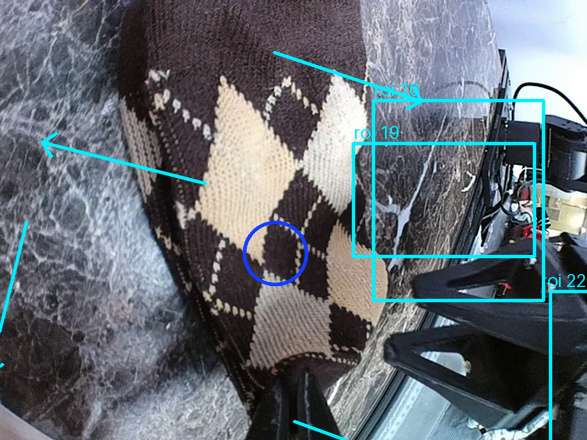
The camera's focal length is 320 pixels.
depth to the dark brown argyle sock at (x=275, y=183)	0.089m
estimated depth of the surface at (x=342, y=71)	0.090m
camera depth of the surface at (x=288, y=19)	0.076m
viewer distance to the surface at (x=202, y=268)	0.082m
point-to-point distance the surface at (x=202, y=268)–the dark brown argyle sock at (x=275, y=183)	0.031m
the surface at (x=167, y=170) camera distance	0.070m
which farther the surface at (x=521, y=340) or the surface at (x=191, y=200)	The surface at (x=521, y=340)
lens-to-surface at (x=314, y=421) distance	0.062m
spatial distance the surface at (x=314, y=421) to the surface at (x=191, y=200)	0.059m
